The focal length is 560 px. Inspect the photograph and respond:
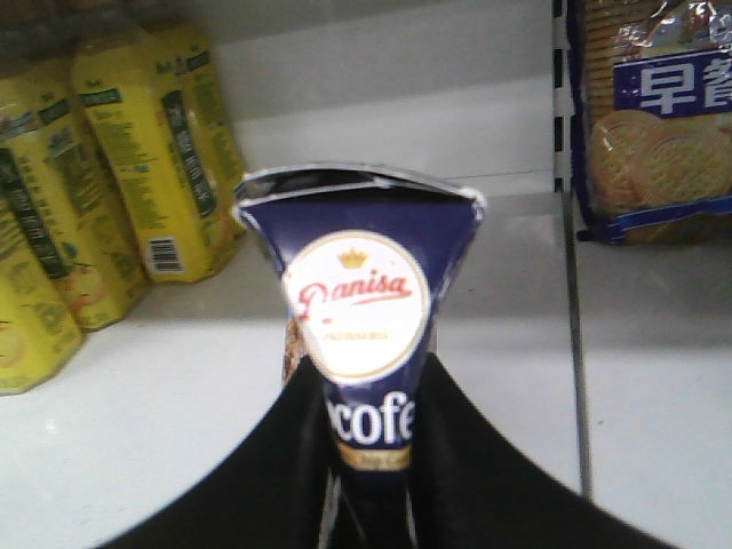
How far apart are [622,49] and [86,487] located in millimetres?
355

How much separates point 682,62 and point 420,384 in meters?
0.287

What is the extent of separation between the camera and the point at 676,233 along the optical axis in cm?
33.6

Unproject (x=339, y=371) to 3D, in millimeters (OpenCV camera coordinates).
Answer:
(-4, 17, 83)

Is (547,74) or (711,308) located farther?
(547,74)

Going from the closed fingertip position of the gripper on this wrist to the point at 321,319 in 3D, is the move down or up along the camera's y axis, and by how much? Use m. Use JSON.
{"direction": "up", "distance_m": 0.020}

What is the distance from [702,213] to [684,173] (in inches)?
1.03

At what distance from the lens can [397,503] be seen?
0.286 feet

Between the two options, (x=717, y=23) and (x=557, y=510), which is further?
(x=717, y=23)

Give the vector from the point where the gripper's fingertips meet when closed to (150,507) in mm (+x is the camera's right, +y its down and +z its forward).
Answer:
(-94, 80, 131)

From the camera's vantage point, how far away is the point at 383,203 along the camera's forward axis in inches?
3.43

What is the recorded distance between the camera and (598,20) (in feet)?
1.045

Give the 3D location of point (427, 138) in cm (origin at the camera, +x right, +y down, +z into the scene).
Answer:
(5.0, -9.5, 45.7)

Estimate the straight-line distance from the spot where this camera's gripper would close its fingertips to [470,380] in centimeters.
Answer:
17.3

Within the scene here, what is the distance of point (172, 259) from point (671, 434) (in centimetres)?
33.4

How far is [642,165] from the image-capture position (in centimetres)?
32.6

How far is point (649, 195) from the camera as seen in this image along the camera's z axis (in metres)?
0.329

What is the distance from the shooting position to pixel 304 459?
0.256 ft

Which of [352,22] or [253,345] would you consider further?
[352,22]

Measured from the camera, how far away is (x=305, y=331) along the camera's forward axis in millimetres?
88

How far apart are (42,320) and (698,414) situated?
35.1 cm

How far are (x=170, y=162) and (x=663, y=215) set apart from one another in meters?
0.315

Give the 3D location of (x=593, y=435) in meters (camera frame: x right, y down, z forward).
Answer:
(0.094, 0.074, 0.236)

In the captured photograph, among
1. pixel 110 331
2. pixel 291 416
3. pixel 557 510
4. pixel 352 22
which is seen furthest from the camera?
pixel 352 22

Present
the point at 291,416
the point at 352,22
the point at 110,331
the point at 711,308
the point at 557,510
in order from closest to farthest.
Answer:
1. the point at 557,510
2. the point at 291,416
3. the point at 711,308
4. the point at 110,331
5. the point at 352,22

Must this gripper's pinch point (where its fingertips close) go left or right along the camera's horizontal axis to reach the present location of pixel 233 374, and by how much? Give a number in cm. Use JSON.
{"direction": "left", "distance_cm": 7.5}

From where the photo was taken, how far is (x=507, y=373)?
0.281 meters
